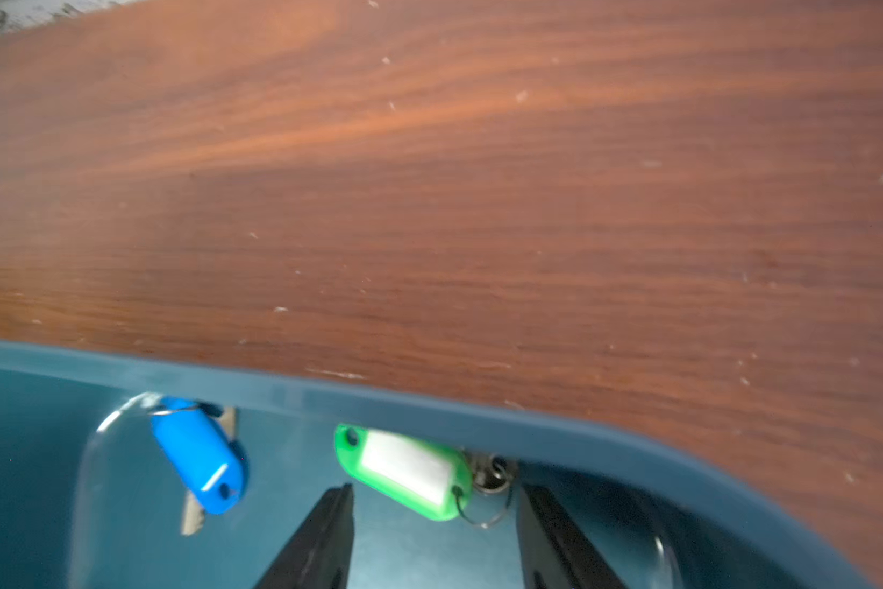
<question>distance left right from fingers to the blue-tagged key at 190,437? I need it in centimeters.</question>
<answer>left by 8.8 centimeters</answer>
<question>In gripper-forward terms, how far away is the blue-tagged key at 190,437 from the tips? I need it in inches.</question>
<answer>1.5 inches</answer>
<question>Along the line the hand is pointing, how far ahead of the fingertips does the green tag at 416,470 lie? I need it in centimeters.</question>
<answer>1.4 centimeters</answer>
